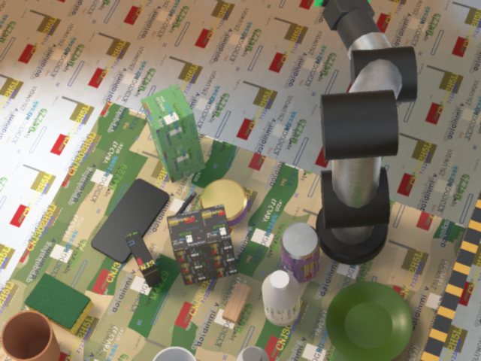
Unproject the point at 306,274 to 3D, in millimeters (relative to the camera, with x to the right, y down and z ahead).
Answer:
(113, 161, 1657)

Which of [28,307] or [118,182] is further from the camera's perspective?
[118,182]

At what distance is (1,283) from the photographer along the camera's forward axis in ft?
8.642

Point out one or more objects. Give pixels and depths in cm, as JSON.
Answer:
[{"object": "bottle", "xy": [281, 298], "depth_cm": 155.9}, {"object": "cup", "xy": [29, 338], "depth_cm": 166.2}]

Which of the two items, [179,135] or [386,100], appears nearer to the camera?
[386,100]

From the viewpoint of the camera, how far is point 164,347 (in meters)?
1.663

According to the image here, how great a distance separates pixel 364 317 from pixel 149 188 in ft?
1.503

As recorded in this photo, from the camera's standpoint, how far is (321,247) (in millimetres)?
1712

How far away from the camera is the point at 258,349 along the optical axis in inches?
61.20

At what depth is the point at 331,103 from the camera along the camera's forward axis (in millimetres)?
1386

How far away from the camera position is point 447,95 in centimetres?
279.4

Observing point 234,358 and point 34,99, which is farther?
point 34,99

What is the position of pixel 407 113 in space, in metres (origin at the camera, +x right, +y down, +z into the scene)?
(0.481, -0.191, 2.777)

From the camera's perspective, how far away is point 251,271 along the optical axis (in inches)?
67.44

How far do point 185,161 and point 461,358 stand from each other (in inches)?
42.81

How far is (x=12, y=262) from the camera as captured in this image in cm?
266.0

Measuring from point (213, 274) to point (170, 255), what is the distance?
9.5 cm

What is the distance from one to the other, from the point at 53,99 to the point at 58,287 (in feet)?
4.234
